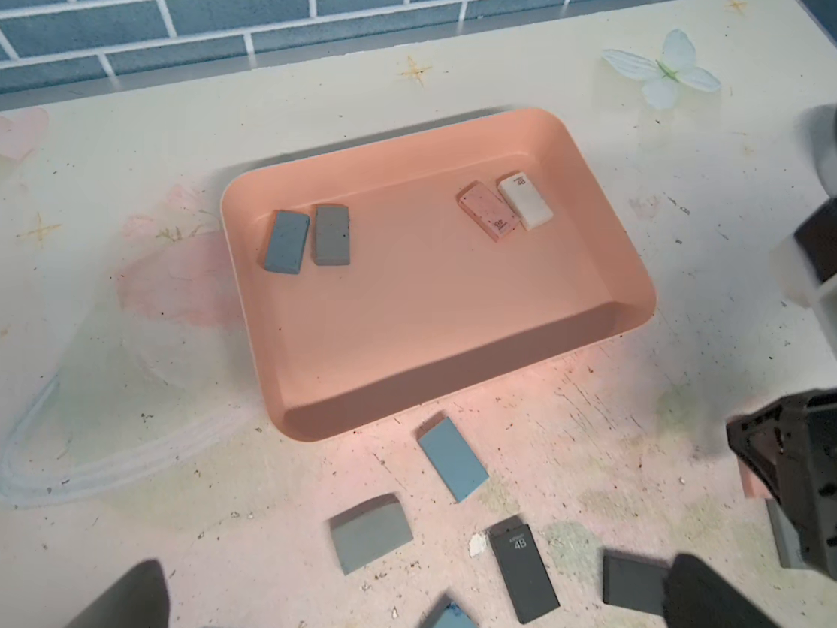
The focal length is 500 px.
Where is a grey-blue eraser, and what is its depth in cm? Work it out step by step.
Location: (289, 231)
Edge pixels: (280, 272), (293, 212)
Span in pixels = sqrt((293 - 280)^2 + (272 - 212)^2) = 61 px
Physical span ≈ 4.6 cm
Distance = focal length * physical span / span in pixels = 500 * 4.6 / 61 = 37.7 cm
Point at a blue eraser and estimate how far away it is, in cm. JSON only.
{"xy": [459, 469], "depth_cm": 32.0}
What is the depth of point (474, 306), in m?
0.38
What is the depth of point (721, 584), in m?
0.08
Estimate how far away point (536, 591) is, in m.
0.30
